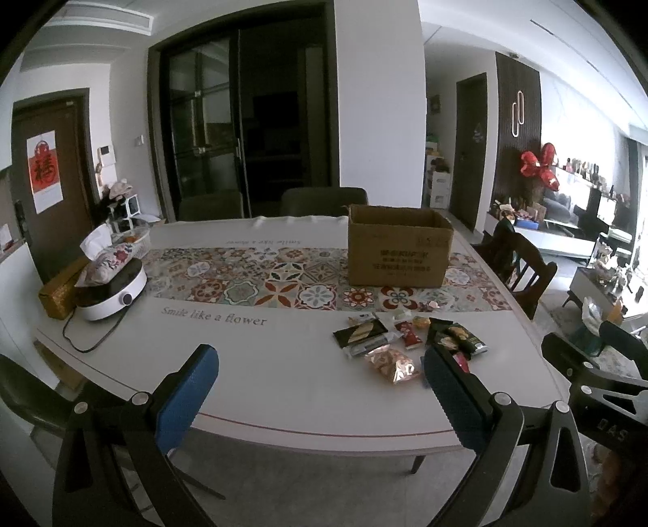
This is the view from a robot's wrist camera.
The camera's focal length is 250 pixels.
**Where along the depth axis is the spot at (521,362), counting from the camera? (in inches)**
About 13.1 inches

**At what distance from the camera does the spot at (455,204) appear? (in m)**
About 3.248 metres

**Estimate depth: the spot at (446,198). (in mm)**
About 3422 millimetres

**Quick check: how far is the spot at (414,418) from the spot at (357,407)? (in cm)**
About 8.3 centimetres

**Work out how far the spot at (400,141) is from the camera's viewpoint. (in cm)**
About 144.2 centimetres

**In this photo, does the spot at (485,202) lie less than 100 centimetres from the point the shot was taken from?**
No

